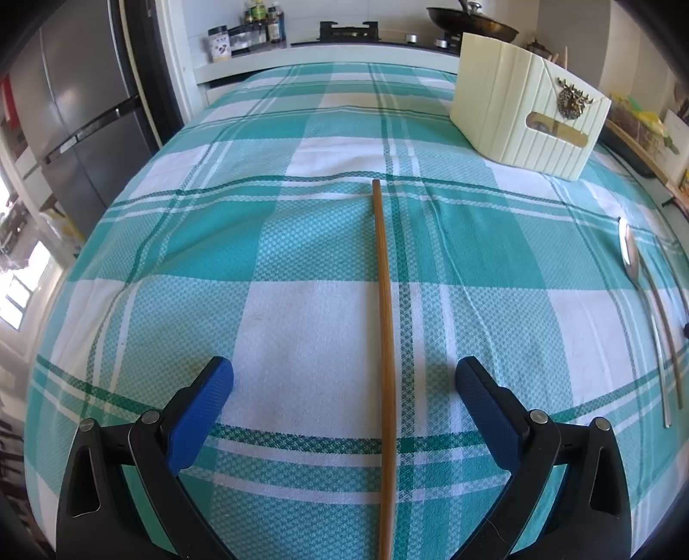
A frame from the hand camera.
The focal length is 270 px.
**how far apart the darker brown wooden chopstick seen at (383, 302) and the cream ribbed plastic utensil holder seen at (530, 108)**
22.3 cm

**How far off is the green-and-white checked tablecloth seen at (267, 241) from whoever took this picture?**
14.9 cm

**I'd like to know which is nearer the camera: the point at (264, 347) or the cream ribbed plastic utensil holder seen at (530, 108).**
the point at (264, 347)

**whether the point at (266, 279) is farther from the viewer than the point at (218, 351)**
yes

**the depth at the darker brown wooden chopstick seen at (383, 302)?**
12.6 cm

